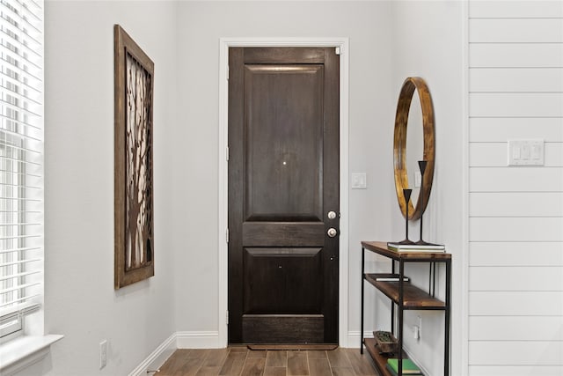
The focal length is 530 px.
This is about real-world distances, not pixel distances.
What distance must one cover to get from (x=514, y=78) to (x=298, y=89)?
1850 millimetres

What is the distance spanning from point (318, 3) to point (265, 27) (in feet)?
1.46

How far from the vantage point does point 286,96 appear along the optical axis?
3988 mm

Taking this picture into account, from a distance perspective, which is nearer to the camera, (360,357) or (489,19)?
(489,19)

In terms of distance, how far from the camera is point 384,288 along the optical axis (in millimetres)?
3008

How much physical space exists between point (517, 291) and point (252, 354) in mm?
1972

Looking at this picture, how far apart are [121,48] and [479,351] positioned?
228 centimetres

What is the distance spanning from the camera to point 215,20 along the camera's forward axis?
3.98 metres

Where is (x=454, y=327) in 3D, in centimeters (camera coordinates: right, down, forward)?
(82, 66, 249)

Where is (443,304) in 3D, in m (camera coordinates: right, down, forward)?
(0.79, 0.56, 2.56)

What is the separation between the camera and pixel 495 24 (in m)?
2.41

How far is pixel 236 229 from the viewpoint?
395cm

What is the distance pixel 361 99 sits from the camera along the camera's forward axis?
3.97 m

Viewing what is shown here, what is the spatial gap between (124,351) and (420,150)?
2027mm

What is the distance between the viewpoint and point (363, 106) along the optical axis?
3.96 m

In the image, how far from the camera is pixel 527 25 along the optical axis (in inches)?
94.6

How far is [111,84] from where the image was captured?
2623 mm

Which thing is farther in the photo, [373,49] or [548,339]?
[373,49]

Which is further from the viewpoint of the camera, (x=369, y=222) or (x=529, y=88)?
(x=369, y=222)

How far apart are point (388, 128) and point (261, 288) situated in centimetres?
153

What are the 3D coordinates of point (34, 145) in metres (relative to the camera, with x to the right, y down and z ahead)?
(-0.88, -0.15, 1.89)
